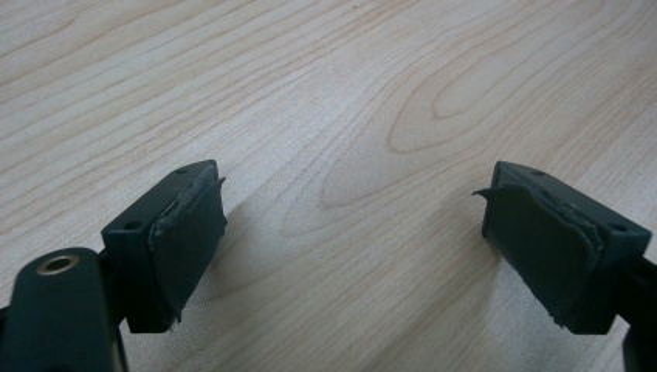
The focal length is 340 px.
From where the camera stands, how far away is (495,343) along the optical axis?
0.290 ft

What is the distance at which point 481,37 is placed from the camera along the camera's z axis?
5.33 inches

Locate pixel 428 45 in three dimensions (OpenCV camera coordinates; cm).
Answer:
(4.0, -5.6, 13.4)

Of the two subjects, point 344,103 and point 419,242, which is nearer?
point 419,242

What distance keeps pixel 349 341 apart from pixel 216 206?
0.050 metres

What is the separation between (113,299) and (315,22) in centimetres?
12.3

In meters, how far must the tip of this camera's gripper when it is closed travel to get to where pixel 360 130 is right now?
0.022

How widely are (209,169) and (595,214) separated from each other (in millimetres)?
85

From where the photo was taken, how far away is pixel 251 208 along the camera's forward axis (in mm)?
104

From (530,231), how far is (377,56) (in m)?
0.088

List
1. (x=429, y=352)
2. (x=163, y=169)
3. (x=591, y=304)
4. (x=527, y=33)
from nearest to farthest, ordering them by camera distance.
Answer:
(x=591, y=304), (x=429, y=352), (x=163, y=169), (x=527, y=33)

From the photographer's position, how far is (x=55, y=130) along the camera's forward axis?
4.55 inches

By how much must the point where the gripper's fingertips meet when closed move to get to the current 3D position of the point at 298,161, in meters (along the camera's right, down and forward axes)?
(-0.020, -0.010, 0.000)

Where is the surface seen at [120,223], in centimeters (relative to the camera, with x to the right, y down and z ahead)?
(-3.9, 0.7, 6.2)

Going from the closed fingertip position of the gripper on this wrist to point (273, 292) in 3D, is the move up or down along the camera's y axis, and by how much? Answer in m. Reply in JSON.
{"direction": "down", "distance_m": 0.027}

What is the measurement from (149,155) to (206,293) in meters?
0.051

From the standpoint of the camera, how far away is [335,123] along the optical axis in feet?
0.386

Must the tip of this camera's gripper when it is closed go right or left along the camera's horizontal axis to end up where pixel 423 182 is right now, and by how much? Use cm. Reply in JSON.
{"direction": "right", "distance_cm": 2.1}

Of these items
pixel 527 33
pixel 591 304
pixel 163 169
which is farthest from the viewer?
pixel 527 33

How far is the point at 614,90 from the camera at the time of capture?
0.124 meters

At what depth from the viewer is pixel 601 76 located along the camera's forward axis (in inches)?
5.01

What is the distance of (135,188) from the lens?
0.107m

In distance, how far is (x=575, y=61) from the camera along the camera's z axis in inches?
5.14

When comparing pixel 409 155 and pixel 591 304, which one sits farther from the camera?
pixel 409 155

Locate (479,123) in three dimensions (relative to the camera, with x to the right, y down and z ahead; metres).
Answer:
(0.053, -0.022, 0.118)

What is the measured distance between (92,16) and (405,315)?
0.552ft
